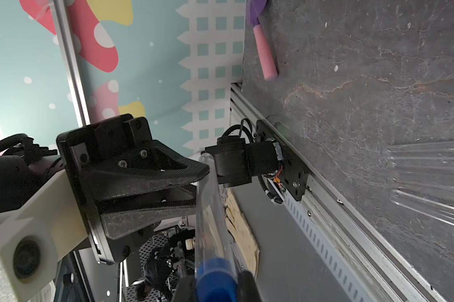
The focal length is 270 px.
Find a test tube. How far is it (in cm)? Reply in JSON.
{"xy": [215, 275], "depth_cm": 8.6}
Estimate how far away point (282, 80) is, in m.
0.52
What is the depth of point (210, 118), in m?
0.84
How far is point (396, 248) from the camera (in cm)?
31.1
